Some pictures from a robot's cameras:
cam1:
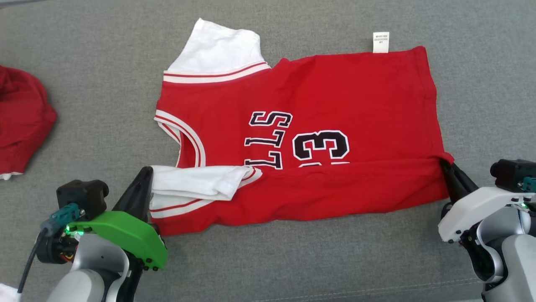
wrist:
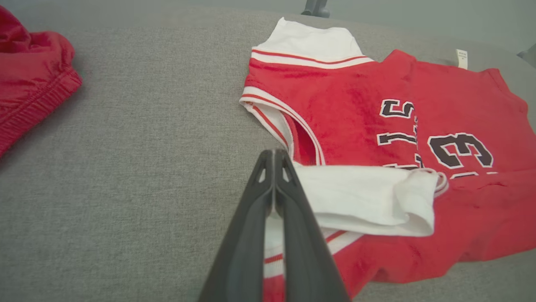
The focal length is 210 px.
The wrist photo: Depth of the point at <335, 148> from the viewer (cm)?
Its depth is about 19.4 cm.

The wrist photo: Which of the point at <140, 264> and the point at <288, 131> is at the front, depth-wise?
It's the point at <140, 264>.

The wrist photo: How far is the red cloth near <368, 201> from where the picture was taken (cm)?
About 13.1 cm.

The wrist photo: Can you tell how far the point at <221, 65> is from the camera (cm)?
23.2 cm or so.

